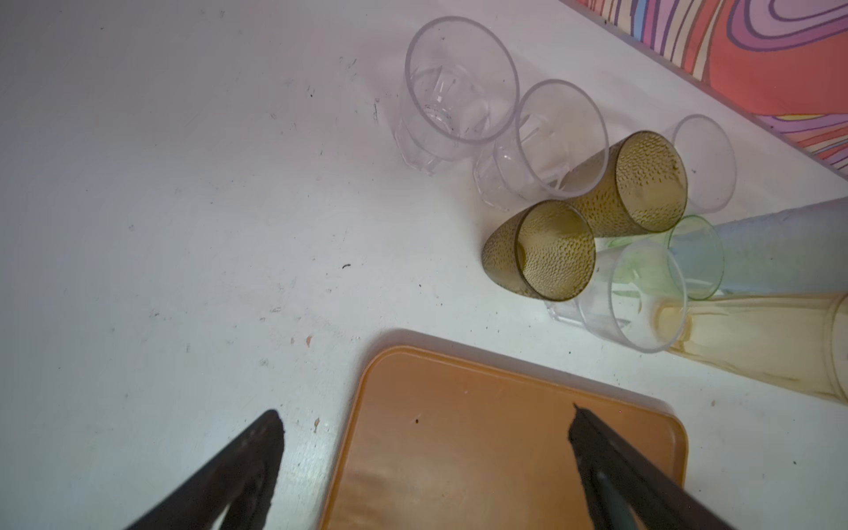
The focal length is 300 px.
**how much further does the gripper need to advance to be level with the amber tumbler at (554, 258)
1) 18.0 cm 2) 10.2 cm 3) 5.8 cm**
1)

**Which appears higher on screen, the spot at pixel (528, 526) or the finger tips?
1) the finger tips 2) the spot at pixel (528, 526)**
1)

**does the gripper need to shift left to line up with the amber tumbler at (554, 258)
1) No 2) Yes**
1)

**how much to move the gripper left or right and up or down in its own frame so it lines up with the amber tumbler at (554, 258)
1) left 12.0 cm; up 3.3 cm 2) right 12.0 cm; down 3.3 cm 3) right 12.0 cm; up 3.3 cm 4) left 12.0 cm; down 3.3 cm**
2)

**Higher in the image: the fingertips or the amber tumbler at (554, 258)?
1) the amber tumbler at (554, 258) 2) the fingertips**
1)

